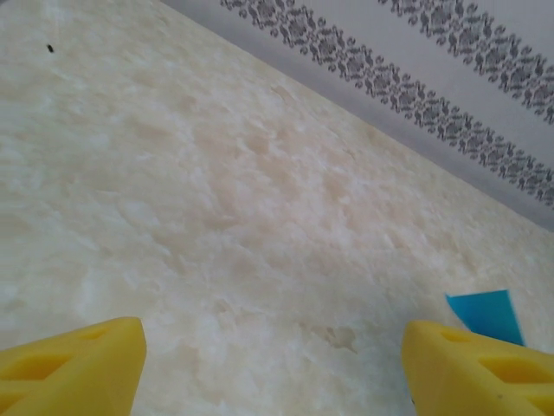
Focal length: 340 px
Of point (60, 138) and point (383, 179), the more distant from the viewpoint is point (383, 179).
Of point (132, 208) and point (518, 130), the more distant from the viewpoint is point (518, 130).
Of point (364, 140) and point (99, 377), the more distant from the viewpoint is point (364, 140).
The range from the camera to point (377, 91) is 61.9 centimeters.
